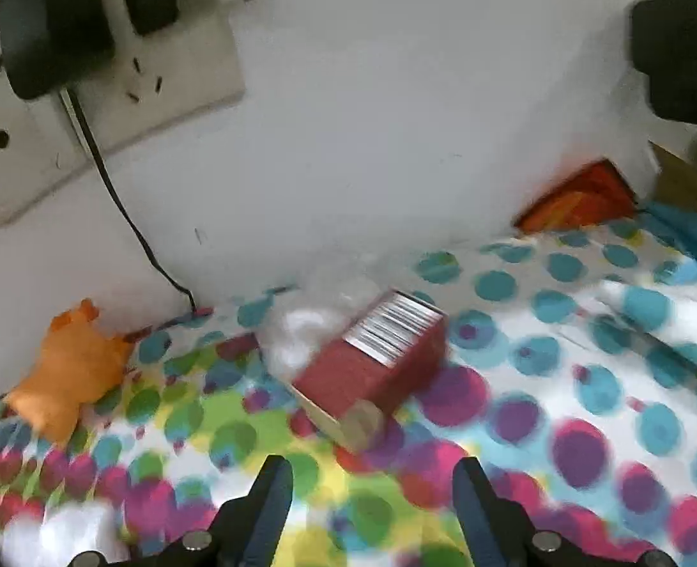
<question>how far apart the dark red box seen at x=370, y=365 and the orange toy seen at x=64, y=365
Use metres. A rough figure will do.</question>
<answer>approx 0.17 m</answer>
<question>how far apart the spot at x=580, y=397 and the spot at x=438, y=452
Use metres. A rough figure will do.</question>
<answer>approx 0.07 m</answer>
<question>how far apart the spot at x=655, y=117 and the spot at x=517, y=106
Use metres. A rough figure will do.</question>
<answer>approx 0.11 m</answer>
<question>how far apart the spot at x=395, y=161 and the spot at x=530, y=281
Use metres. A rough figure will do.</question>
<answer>approx 0.10 m</answer>
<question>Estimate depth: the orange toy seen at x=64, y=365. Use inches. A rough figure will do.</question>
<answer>It's 7 in away.</answer>
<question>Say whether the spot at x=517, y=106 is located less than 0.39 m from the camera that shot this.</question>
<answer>Yes</answer>
